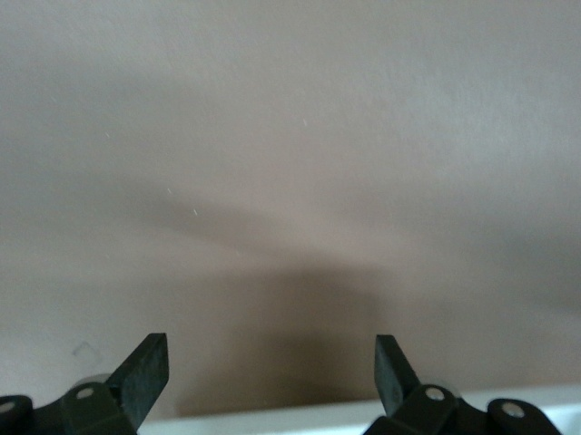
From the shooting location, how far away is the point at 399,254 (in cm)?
29.3

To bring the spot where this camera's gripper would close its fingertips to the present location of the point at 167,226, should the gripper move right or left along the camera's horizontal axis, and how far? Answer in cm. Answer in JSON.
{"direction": "left", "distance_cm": 9.0}

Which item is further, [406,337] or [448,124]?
[406,337]

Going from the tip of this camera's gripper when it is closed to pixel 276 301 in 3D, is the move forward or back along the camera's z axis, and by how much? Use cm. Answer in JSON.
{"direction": "forward", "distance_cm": 14.1}

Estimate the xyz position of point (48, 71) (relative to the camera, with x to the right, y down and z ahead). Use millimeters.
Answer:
(-171, -105, 243)

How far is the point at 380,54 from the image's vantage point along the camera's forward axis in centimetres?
24.4

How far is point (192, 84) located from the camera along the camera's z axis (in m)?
0.248

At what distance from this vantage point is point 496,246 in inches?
11.53

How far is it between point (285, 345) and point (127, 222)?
6.82 inches

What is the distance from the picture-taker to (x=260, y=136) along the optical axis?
260 millimetres

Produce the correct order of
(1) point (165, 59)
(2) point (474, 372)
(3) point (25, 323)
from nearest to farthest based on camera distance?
(1) point (165, 59) < (3) point (25, 323) < (2) point (474, 372)

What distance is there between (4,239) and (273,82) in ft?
0.820

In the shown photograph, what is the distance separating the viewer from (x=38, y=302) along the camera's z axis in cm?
30.1

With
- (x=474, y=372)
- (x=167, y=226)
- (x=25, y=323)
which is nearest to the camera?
(x=167, y=226)

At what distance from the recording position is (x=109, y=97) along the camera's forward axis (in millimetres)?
249

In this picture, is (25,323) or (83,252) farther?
(25,323)

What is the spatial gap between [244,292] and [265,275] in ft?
0.081

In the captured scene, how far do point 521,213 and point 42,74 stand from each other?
376mm

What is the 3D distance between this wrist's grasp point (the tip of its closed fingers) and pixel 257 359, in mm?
175

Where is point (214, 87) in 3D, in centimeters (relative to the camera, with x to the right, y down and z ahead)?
(-5.6, -9.5, 24.9)

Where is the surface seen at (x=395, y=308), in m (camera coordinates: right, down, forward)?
(0.090, 0.077, 0.310)

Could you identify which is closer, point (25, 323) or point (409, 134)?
point (409, 134)

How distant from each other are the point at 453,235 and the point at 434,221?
21mm

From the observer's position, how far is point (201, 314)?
30.8 cm

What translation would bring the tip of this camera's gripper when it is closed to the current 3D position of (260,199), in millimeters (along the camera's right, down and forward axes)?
(-16, -79, 111)

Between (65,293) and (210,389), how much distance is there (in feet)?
0.513

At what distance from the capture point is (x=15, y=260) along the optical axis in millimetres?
288
